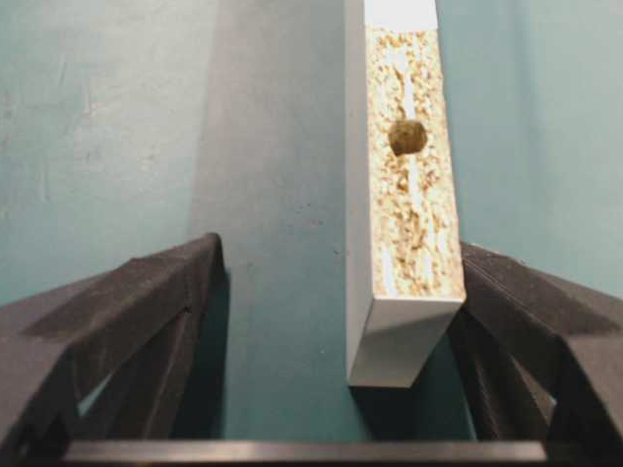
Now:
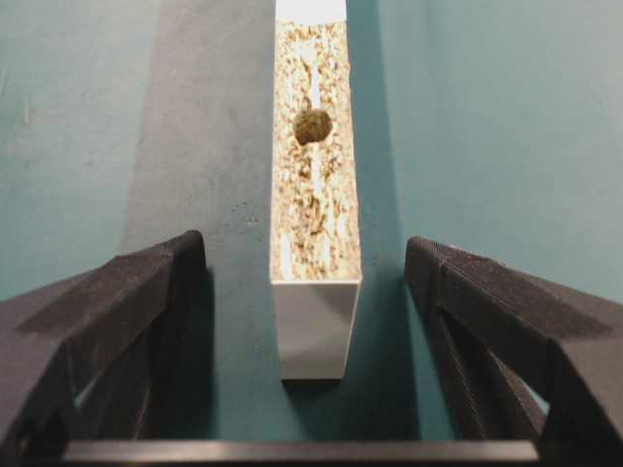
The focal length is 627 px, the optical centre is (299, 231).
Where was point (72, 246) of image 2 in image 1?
[134, 241]
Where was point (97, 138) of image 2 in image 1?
[159, 131]
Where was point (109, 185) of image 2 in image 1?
[171, 180]
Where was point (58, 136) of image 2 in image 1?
[119, 127]
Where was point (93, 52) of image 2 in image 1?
[154, 43]
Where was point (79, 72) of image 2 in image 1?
[139, 62]
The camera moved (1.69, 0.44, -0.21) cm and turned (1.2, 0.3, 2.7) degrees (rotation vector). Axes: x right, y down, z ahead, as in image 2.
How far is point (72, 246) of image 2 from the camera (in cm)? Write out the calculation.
In image 1: (134, 241)
Lens distortion: small
Corrected for the turn = (134, 241) rotated by (-1.2, -0.3, -2.7) degrees = (131, 262)
Shift in x = 131 − 72 = 59 px
Pixels from centre = 131 − 299 = -168 px
Depth = (focal length × move right − pixels from centre × move ahead) / shift = (627 × 1.69 − (-168) × (-0.21)) / 59 = (1059.63 − 35.28) / 59 = 1024.35 / 59 = 17.4 cm
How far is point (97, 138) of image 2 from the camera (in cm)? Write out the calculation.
In image 1: (159, 131)
Lens distortion: small
Corrected for the turn = (159, 131) rotated by (-1.2, -0.3, -2.7) degrees = (152, 151)
Shift in x = 152 − 97 = 55 px
Pixels from centre = 152 − 299 = -147 px
Depth = (focal length × move right − pixels from centre × move ahead) / shift = (627 × 1.69 − (-147) × (-0.21)) / 55 = (1059.63 − 30.87) / 55 = 1028.76 / 55 = 18.7 cm
